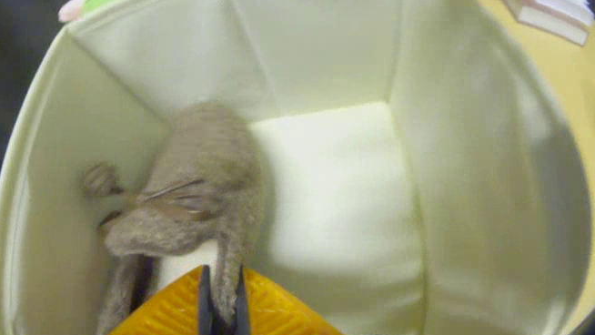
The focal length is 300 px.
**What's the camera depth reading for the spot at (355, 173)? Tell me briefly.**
Depth: 0.235 m.

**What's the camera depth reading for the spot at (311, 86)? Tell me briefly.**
Depth: 0.220 m.

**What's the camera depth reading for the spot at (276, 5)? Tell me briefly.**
Depth: 0.141 m.

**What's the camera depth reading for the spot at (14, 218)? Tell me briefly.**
Depth: 0.083 m.

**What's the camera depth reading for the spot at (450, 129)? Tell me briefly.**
Depth: 0.146 m.

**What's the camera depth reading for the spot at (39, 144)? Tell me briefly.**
Depth: 0.103 m.

